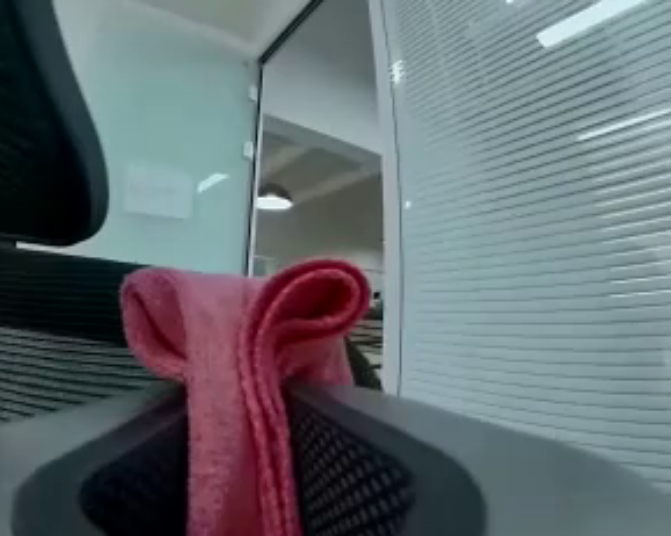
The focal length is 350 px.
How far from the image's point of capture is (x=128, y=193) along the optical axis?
50.00 inches

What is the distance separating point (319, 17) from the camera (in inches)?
54.23

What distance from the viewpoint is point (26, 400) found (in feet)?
0.43

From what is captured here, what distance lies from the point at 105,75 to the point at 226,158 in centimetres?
70.9

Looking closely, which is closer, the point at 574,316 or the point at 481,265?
the point at 574,316

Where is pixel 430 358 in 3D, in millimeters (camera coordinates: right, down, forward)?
(222, 211, 828)

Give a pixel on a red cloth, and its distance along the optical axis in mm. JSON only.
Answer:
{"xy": [240, 416], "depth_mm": 87}

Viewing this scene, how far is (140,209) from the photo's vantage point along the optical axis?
129.9 cm

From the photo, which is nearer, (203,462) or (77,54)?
(203,462)

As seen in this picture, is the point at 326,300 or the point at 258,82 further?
the point at 258,82

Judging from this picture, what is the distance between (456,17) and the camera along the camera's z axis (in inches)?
31.06

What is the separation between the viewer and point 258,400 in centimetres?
9.0

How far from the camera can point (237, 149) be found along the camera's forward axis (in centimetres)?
161.2

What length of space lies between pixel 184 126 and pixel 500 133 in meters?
1.34

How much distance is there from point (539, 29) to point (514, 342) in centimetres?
65.8

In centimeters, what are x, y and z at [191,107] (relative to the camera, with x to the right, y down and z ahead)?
(-68.1, -77.0, 147.3)

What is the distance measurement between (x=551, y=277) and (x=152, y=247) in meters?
1.35

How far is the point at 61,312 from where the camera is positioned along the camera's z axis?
0.15 metres
